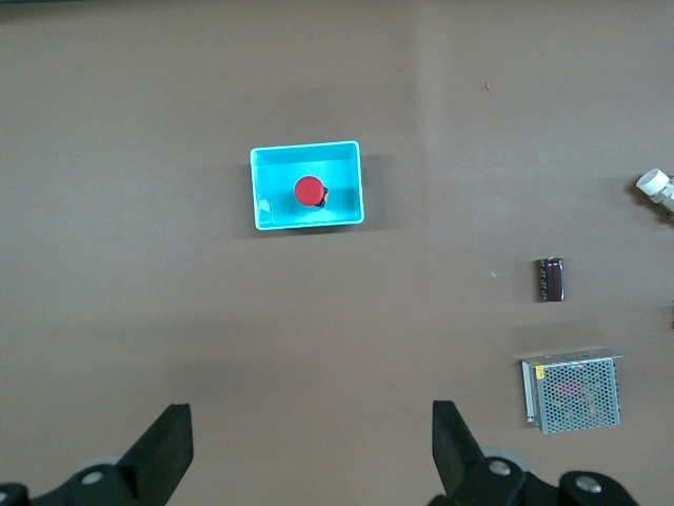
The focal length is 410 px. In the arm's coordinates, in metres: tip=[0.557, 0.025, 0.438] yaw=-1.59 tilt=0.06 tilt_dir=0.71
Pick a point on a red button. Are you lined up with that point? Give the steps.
Red button: at (310, 190)
Where the gripper would land: (346, 286)
Error right in the image ≈ -0.041 m
Error up in the image ≈ 0.133 m
Image right, in the arm's axes = (cos(yaw), sin(yaw)) = (cos(-1.59), sin(-1.59)) = (-0.019, -1.000)
Image up, in the arm's axes = (-sin(yaw), cos(yaw)) = (1.000, -0.019)
Move = error right × image right + error up × image up = -0.041 × (-0.019, -1.000) + 0.133 × (1.000, -0.019) = (0.134, 0.038) m
Target = tip + move = (0.557, 0.025) + (0.134, 0.038) = (0.691, 0.063) m
Length of the move = √(0.134² + 0.038²) = 0.139 m
Lined up (within 0.02 m)? 0.139 ≥ 0.02, so no
